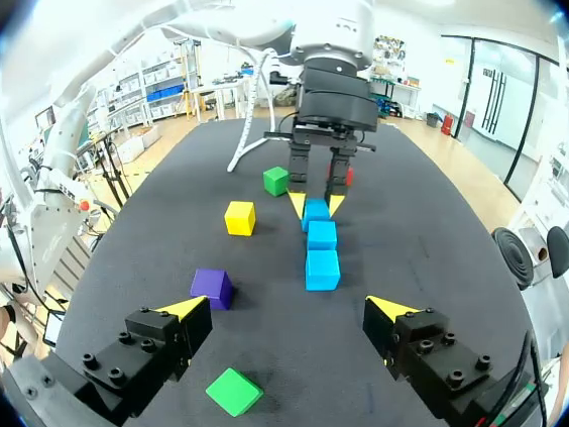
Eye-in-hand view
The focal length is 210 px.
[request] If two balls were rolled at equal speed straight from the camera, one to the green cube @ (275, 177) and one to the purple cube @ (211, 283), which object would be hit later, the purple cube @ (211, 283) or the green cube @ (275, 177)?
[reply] the green cube
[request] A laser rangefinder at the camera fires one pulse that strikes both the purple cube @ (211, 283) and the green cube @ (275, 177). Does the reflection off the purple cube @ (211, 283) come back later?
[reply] no
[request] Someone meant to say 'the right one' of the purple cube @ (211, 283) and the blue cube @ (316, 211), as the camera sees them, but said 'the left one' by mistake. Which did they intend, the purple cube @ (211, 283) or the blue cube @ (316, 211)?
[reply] the blue cube
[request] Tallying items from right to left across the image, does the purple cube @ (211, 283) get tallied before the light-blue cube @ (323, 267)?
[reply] no
